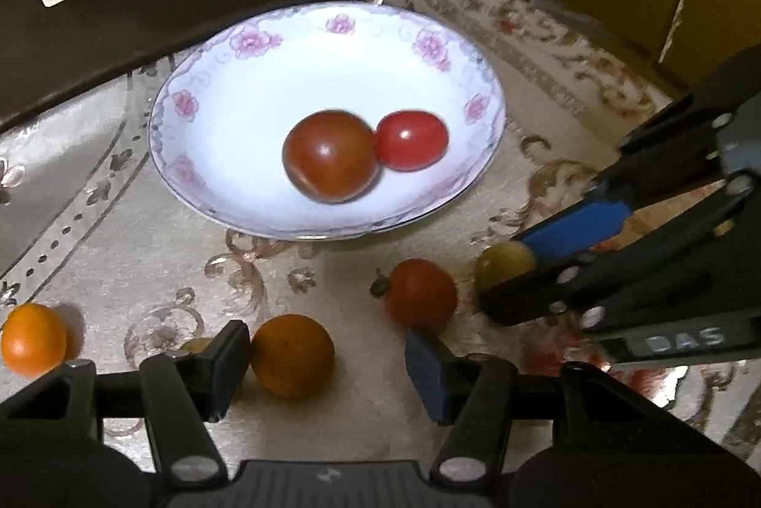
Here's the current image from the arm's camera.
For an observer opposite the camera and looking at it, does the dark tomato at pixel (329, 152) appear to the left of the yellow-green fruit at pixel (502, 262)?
no
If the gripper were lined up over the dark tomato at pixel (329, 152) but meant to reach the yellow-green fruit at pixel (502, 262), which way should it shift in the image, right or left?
right
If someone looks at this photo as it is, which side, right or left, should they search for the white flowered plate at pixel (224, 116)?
left
